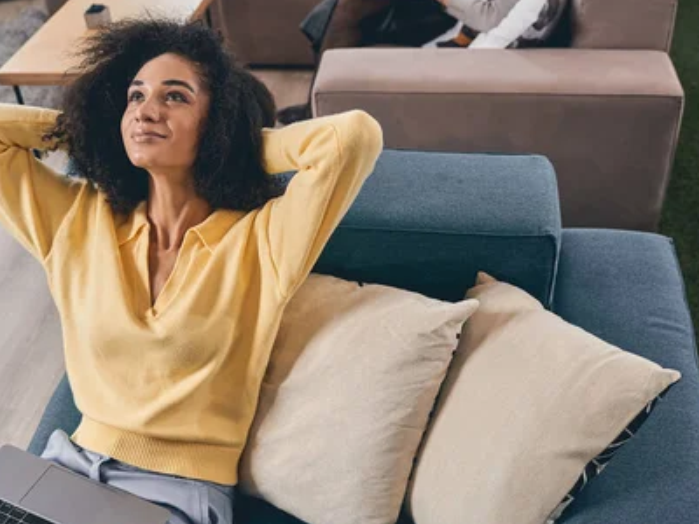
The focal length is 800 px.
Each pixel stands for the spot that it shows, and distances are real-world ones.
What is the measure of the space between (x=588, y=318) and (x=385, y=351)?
1.23 ft

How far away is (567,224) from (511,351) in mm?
1210

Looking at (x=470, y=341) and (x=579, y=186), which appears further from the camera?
(x=579, y=186)

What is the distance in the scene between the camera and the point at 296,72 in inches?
131

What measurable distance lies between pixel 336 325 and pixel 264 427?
0.20 meters

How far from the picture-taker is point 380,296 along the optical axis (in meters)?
1.26

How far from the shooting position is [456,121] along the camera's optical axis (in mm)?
2057

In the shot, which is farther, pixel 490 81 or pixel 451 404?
pixel 490 81

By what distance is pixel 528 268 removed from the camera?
1.33 metres

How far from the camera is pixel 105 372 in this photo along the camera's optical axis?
1268mm

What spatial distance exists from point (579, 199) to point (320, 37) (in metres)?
1.02

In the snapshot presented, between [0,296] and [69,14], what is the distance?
1074mm

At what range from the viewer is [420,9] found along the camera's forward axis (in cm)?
260

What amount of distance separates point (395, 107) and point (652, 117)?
0.62m

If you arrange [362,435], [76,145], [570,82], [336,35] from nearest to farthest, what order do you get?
1. [362,435]
2. [76,145]
3. [570,82]
4. [336,35]

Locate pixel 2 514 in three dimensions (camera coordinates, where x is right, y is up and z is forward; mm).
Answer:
(-513, -374, 1154)

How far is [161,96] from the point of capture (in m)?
1.28

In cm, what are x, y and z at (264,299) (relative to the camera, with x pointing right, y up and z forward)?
(-13, -6, 124)

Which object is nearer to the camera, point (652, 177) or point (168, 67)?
point (168, 67)

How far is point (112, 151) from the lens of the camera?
136 centimetres

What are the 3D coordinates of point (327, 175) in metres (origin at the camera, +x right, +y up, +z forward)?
(-0.03, 0.13, 1.18)

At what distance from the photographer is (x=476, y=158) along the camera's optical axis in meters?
1.50

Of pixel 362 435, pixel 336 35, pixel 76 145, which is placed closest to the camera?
pixel 362 435
